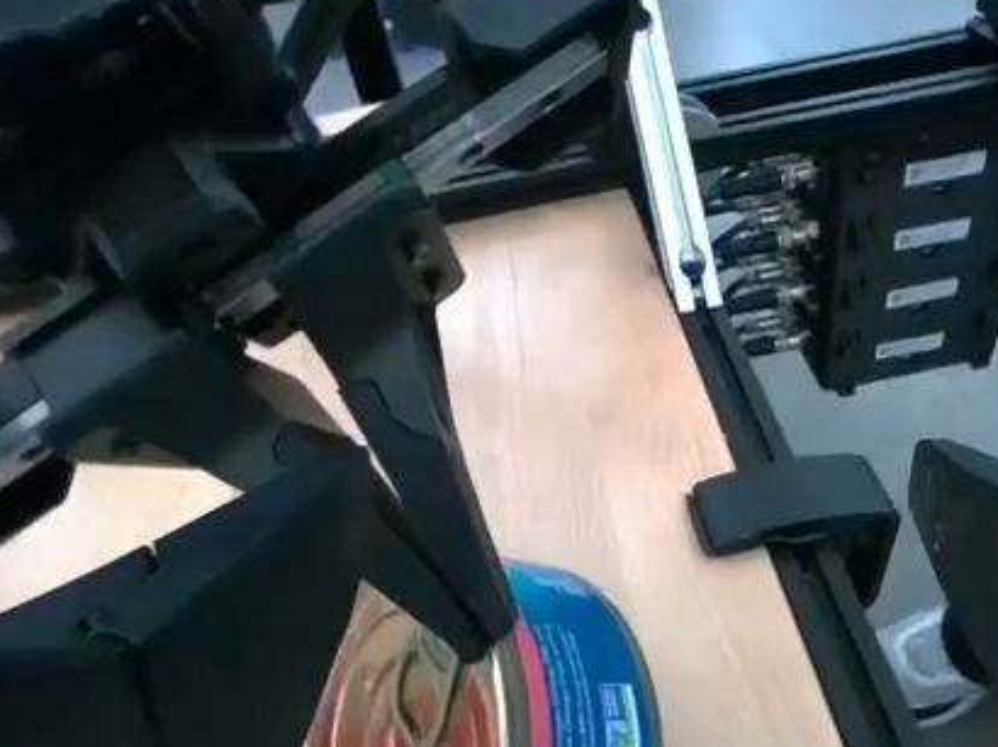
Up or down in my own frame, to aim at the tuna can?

Down

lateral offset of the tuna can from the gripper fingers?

Left 4.1 centimeters

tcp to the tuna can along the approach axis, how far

5.1 centimeters

